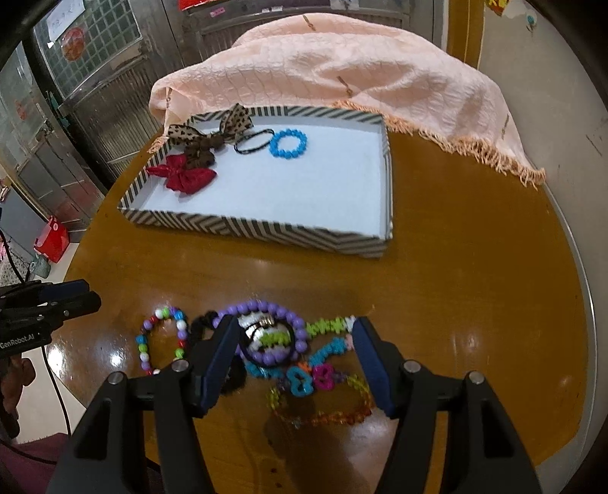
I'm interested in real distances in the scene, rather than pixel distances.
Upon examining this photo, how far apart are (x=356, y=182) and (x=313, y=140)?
0.105 meters

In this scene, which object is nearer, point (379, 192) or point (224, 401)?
point (224, 401)

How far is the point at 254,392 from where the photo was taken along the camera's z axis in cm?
16.3

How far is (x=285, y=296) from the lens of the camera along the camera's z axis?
200mm

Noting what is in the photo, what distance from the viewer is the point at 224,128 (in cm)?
30.4

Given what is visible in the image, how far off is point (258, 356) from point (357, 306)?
0.089m

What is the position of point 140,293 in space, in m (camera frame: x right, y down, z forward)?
(-0.174, 0.038, 0.220)

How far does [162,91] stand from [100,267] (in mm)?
364

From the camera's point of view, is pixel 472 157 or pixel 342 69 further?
pixel 342 69

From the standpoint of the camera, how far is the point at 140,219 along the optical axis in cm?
25.2

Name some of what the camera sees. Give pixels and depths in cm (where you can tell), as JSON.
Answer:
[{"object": "multicolour bead bracelet", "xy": [142, 342]}, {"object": "purple bead bracelet", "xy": [262, 306]}, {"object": "leopard bow", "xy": [213, 137], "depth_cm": 31.0}, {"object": "striped tray", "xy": [258, 228], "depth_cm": 20.6}, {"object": "red bag", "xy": [53, 238]}, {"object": "pink fringed cloth", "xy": [342, 68], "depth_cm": 30.2}]

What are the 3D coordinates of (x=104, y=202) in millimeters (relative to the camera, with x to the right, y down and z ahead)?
(-363, -109, 326)

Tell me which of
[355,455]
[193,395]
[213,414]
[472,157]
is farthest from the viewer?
[472,157]

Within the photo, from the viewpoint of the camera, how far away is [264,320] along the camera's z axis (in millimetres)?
184

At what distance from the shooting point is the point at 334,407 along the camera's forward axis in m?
0.150

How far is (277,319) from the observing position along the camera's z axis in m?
0.186

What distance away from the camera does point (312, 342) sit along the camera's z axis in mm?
176

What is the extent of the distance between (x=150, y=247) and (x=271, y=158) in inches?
7.63
